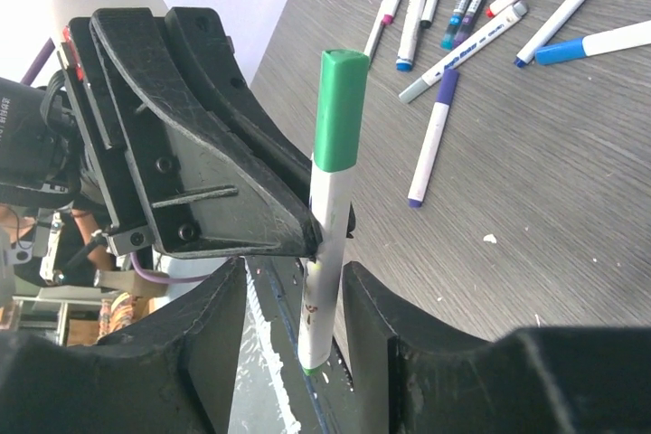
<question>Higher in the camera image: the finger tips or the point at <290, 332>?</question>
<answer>the finger tips</answer>
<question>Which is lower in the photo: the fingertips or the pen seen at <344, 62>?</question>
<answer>the fingertips</answer>
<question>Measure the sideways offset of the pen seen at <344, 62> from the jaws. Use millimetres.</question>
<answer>right: 13</answer>
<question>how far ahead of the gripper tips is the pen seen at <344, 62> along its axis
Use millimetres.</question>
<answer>6</answer>
